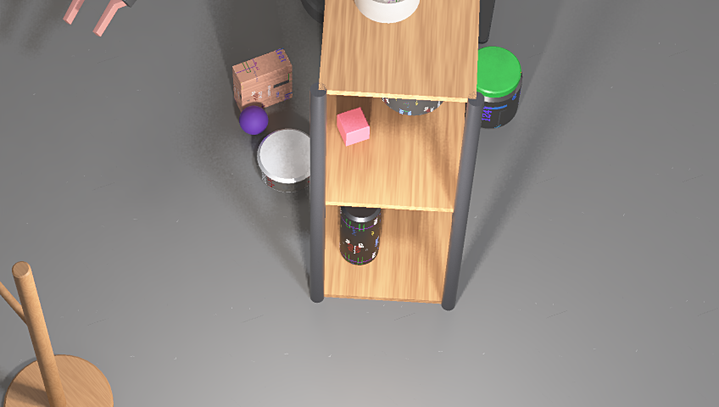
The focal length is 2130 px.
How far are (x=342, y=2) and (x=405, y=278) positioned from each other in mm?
545

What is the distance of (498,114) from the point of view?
2914mm

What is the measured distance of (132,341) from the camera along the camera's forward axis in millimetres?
2794

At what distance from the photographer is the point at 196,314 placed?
9.231 feet

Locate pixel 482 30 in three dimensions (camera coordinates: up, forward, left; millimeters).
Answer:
(246, 3019, -174)

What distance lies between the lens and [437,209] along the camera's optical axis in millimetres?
2590

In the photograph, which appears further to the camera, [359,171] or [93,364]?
[93,364]

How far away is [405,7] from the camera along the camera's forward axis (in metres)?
2.377

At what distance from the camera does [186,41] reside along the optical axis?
301.0cm

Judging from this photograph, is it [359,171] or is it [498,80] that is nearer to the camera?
[359,171]

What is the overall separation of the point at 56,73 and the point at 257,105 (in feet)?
0.949

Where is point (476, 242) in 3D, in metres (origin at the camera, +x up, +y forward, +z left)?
(-0.053, 2.871, -0.159)

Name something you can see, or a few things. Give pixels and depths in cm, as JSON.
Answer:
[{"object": "box", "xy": [263, 80], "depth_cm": 289.7}]

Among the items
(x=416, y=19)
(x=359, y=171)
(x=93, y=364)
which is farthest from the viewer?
(x=93, y=364)

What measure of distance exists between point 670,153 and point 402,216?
1.272ft

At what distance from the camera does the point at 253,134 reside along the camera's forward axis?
9.599ft

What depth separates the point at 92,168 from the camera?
114.66 inches

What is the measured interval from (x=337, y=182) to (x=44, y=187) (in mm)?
501
